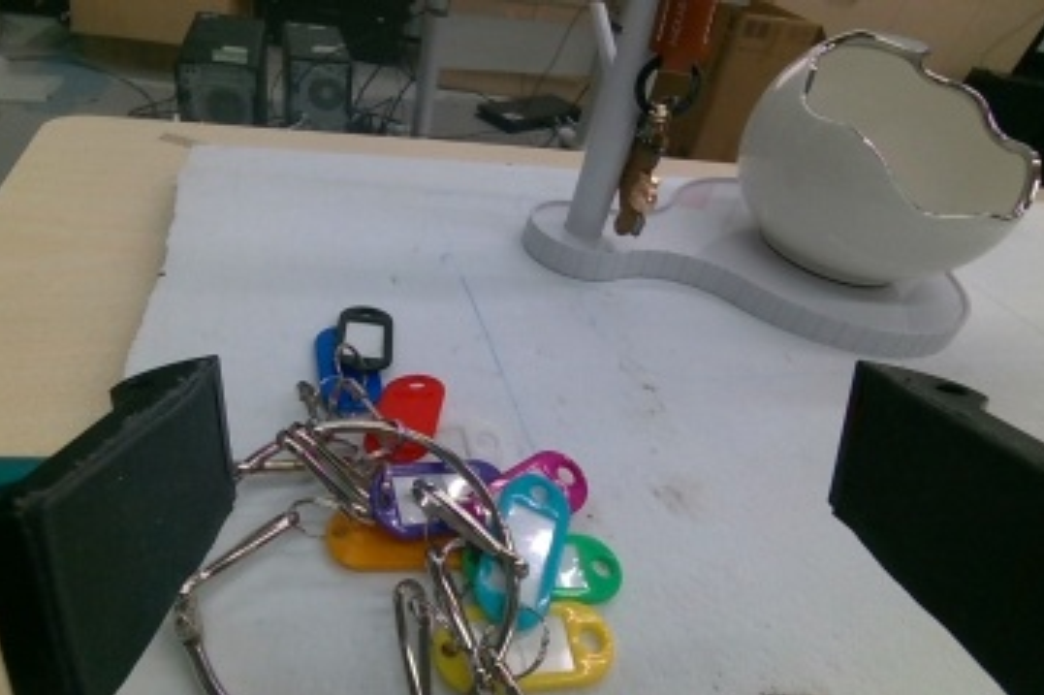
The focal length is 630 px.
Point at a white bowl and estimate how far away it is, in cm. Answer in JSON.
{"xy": [891, 181], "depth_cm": 27.7}
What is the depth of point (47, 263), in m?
0.289
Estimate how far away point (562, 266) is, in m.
0.318
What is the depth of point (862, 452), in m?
0.088
